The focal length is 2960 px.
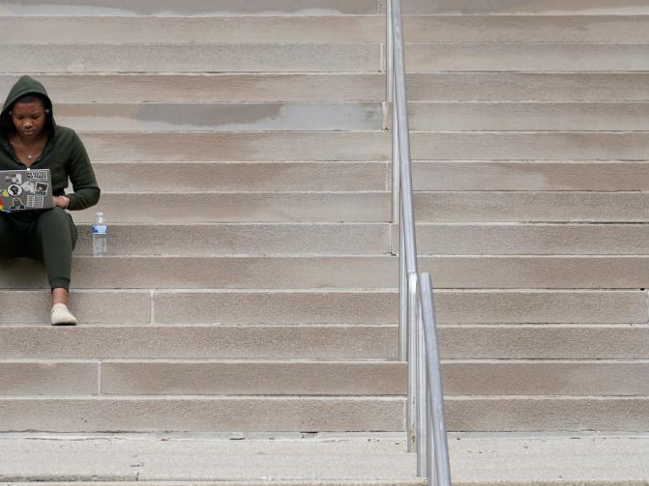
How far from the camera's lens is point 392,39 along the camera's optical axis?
1663 centimetres

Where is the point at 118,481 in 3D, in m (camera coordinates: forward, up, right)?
(10.29, -0.83, -0.72)

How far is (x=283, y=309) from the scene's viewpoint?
1406cm

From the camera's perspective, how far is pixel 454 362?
522 inches

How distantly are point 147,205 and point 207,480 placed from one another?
568 centimetres

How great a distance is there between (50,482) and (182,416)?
2794mm

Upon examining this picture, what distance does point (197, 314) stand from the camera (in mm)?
14138

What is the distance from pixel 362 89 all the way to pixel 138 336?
14.1 ft

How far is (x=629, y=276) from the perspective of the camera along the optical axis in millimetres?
14495

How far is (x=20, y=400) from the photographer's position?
12.9 meters

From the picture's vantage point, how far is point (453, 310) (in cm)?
1404

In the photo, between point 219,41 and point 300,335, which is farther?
point 219,41

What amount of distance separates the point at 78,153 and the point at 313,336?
1.92 metres

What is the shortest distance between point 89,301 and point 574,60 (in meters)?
5.05

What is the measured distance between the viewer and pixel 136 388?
13230mm

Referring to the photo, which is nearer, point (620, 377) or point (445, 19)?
point (620, 377)

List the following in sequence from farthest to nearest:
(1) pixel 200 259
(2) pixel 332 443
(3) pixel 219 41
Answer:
(3) pixel 219 41, (1) pixel 200 259, (2) pixel 332 443

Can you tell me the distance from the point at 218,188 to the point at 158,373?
3063mm

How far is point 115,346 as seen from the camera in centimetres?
1357

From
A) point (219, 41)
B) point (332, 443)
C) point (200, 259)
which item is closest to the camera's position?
point (332, 443)

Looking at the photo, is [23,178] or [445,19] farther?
[445,19]

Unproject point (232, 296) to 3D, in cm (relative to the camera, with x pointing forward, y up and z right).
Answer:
(1412, -25, -44)

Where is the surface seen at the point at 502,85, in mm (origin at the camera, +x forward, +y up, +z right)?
(17646, 941, 1062)
